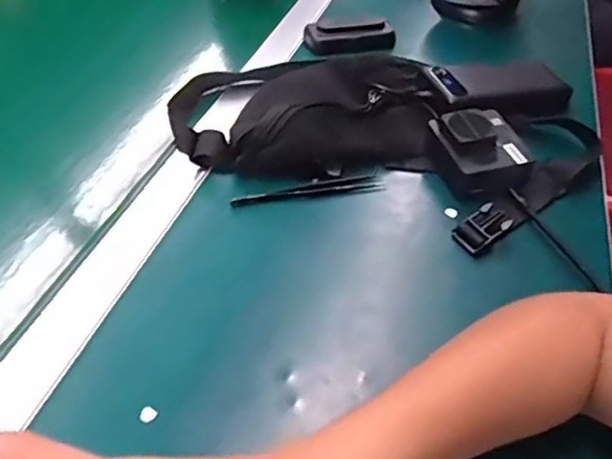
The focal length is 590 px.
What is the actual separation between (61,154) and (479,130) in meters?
1.376

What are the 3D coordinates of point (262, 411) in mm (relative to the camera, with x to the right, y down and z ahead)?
(-25, 109, 368)

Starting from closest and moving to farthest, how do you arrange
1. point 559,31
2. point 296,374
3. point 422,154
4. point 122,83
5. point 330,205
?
point 296,374 → point 330,205 → point 422,154 → point 559,31 → point 122,83

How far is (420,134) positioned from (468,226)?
123 millimetres

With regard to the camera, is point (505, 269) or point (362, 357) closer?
point (362, 357)

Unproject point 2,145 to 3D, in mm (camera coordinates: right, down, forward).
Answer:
(-761, -215, 1549)

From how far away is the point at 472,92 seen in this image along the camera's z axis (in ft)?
1.843

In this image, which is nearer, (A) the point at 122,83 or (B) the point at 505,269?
(B) the point at 505,269

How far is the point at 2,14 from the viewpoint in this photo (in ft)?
4.516

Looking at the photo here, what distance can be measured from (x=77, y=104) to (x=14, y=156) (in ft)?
0.686

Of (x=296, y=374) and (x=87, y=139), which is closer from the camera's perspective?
(x=296, y=374)

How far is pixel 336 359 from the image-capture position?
1.289ft

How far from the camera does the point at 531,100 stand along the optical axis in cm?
57.1

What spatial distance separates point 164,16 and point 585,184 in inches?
43.34

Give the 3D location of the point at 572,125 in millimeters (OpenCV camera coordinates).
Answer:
(258, -100, 540)

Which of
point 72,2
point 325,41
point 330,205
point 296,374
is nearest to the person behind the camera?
point 296,374

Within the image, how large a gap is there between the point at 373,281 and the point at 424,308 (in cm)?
4.2

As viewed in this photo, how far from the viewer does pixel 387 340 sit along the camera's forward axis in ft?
1.318

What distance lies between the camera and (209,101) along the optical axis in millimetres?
605

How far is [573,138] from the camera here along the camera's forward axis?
550 millimetres

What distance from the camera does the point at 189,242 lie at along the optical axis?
48.1 cm

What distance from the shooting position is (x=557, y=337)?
31.1cm

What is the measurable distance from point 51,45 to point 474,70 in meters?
1.189
